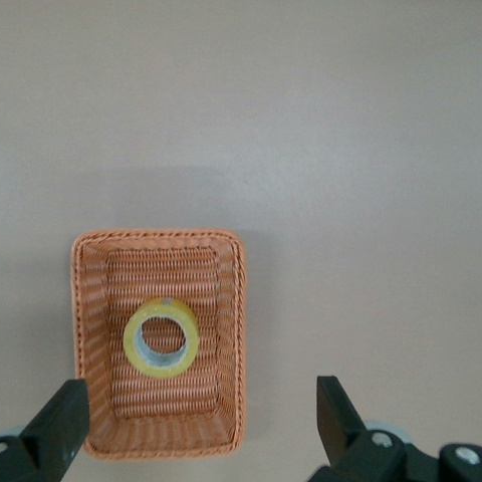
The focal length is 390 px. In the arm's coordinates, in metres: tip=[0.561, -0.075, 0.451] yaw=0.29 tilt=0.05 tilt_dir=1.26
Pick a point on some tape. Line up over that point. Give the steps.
Tape: at (153, 364)
Going straight down, the gripper lands at: (210, 260)
Error right in the image ~ -0.089 m
Error up in the image ~ -0.152 m
Image right, in the arm's axes = (cos(yaw), sin(yaw)) = (cos(0.29), sin(0.29)) = (0.958, 0.286)
Image up, in the arm's axes = (-sin(yaw), cos(yaw)) = (-0.286, 0.958)
Move = error right * image right + error up * image up = -0.089 * (0.958, 0.286) + (-0.152) * (-0.286, 0.958) = (-0.042, -0.171) m
Goal = tip + move = (0.561, -0.075) + (-0.042, -0.171) = (0.519, -0.246) m
Distance to move = sqrt((-0.042)**2 + (-0.171)**2) = 0.176 m
Lined up already (within 0.02 m)? 0.176 >= 0.02, so no
